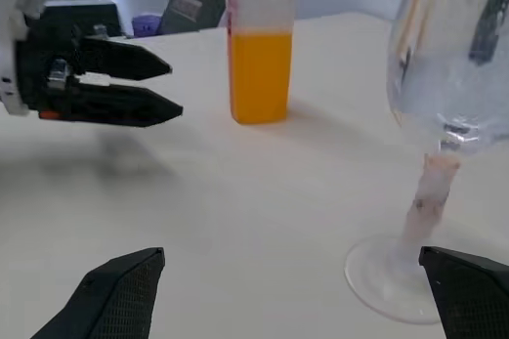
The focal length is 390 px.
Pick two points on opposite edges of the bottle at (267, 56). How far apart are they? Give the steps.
Real span ≈ 5.6 cm
Endpoints: (229, 56), (291, 56)
Apparent span = 291 - 229 = 62 px
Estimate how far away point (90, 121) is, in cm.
26.5
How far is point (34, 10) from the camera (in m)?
0.237
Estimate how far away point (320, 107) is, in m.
0.400
